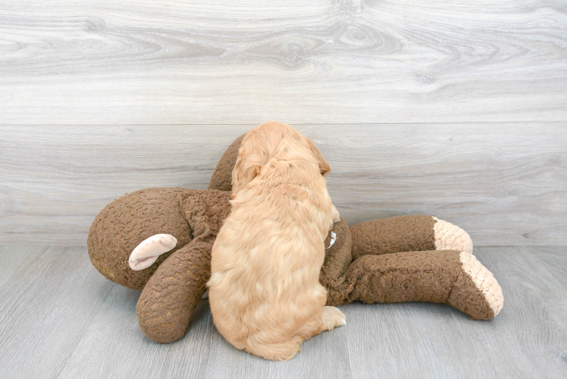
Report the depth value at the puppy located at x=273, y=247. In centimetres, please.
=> 58.9
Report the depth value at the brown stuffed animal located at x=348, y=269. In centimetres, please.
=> 72.0
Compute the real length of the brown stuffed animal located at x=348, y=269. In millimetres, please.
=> 516
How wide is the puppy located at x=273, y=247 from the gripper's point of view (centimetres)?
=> 12.2
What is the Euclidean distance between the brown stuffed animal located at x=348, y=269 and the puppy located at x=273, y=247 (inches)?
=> 6.6
